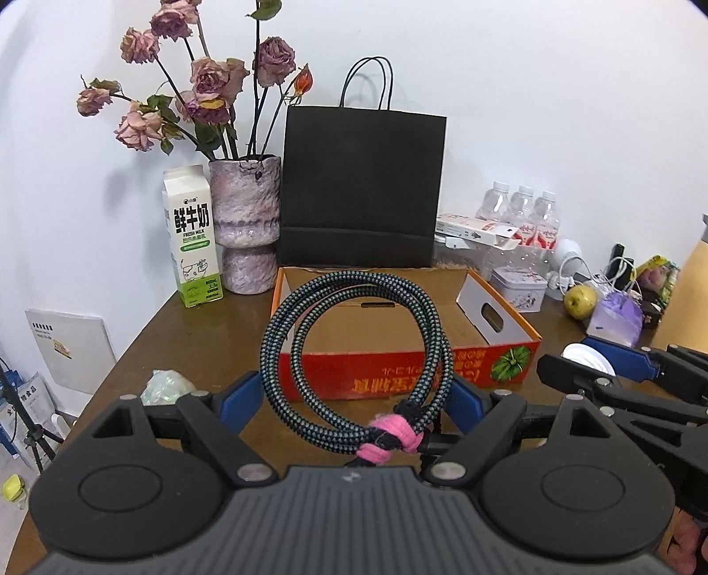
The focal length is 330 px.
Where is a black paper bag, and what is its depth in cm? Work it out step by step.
Position in the image: (359, 190)
Edge pixels: (281, 184), (438, 193)
Size in pixels = sqrt((438 - 281)^2 + (193 - 184)^2) = 157 px
Actual size ≈ 25.0 cm
Depth = focal length * actual size / size in pixels = 330 * 25.0 / 157 = 52.5 cm
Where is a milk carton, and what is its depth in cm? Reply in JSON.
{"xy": [188, 194], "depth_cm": 45.2}
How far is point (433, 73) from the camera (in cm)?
50.7
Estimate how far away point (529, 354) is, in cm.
37.0
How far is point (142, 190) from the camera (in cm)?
58.8
